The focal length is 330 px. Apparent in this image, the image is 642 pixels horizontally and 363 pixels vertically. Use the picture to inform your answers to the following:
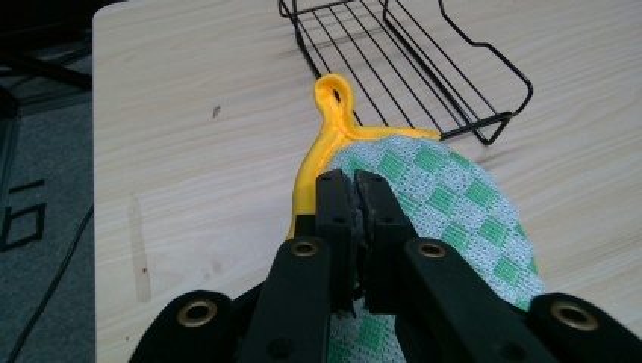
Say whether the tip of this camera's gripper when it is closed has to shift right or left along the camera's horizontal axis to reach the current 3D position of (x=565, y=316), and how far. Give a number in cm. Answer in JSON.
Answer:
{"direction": "right", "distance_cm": 3.4}

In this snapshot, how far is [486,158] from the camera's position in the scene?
279 millimetres

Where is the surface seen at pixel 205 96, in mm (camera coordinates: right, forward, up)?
(-113, 319, 83)

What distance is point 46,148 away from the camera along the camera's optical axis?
3.612ft

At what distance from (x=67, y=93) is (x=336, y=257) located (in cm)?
153.5

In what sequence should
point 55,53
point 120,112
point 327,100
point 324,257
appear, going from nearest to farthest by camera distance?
point 324,257 < point 327,100 < point 120,112 < point 55,53

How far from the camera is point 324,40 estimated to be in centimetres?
35.8

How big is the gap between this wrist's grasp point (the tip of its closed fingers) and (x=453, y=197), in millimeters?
53

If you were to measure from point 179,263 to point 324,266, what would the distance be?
0.204 metres

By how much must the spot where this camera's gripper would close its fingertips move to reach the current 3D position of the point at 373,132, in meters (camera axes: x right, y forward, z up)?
(0.016, 0.048, 0.032)

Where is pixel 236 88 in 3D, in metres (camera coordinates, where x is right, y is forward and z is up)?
(-0.083, 0.324, 0.092)

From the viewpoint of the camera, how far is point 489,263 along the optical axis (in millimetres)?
122

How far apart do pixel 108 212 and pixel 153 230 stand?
0.043 meters

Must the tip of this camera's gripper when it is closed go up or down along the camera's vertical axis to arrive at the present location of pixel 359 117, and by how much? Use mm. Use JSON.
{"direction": "up", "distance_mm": 67}

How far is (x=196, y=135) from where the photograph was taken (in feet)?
0.969

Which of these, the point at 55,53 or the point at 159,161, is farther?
the point at 55,53

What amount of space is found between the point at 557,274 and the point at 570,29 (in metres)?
0.292

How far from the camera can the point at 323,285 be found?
6.2 cm

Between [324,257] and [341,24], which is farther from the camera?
[341,24]

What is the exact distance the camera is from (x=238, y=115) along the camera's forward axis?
0.306 m

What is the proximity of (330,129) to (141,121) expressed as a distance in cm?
22.9

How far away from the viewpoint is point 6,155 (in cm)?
108.7

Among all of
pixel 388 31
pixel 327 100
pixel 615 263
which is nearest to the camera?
pixel 327 100

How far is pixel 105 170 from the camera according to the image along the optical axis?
0.279 m

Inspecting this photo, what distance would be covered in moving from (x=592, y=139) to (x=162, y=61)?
0.421 m

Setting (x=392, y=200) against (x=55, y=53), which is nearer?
(x=392, y=200)

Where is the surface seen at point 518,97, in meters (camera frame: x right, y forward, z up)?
(0.189, 0.313, 0.081)
